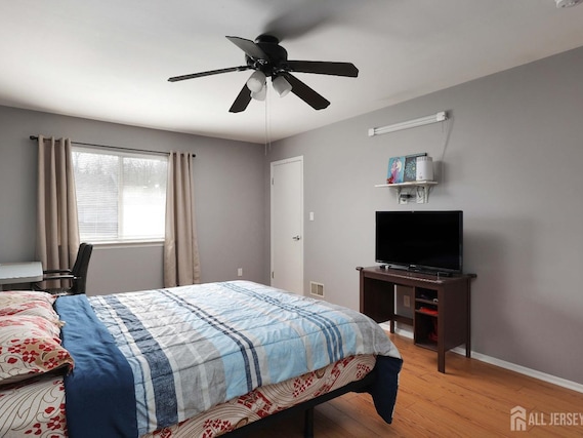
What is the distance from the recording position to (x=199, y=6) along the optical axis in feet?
6.92

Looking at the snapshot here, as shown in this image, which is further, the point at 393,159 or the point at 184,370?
the point at 393,159

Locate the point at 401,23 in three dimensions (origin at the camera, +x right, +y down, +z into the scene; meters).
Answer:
(0.71, -1.26, 2.29)

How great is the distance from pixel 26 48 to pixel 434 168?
356 cm

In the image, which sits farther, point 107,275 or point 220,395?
point 107,275

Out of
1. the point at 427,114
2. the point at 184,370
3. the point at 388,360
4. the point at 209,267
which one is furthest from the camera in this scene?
the point at 209,267

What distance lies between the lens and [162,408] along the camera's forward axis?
1.41 metres

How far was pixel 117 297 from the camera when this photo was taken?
2685 millimetres

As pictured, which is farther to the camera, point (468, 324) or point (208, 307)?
point (468, 324)

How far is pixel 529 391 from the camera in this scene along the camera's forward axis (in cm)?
261

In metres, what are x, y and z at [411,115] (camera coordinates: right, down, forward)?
(1.25, -1.08, 3.72)

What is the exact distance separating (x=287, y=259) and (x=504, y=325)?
307 centimetres

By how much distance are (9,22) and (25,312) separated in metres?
1.83

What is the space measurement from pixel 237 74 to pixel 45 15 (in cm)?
137

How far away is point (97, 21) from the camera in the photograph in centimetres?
225

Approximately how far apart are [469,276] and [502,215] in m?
0.59

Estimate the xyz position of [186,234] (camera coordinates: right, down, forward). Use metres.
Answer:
(-1.48, 0.22, 5.04)

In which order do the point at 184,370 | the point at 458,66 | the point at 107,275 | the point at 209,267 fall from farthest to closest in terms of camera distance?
the point at 209,267
the point at 107,275
the point at 458,66
the point at 184,370

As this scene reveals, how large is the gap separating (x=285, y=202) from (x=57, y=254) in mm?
3003

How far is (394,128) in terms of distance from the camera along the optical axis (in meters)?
3.86

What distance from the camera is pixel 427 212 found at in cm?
325

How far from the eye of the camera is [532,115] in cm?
288

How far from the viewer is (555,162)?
2.75 metres
